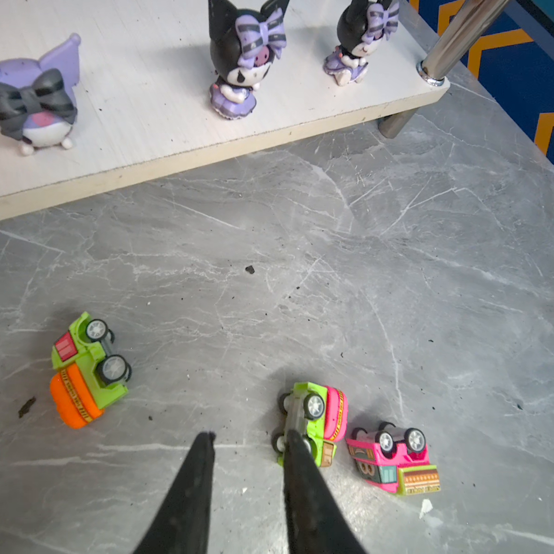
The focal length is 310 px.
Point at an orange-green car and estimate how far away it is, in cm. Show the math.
Pixel: (88, 372)
Opposite edges: (57, 340), (112, 403)
Size in pixels = √((112 - 57)² + (403 - 340)²) = 84 px
Physical size ≈ 4.3 cm
Depth = focal length · physical size / size in pixels = 310 · 4.3 / 84 = 15.9 cm
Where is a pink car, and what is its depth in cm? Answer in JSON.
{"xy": [392, 456], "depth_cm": 18.9}
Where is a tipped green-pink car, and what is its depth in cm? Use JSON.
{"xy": [313, 421], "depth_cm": 18.3}
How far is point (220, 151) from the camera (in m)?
0.200
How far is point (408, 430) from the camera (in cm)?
19.8
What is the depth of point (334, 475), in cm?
20.2
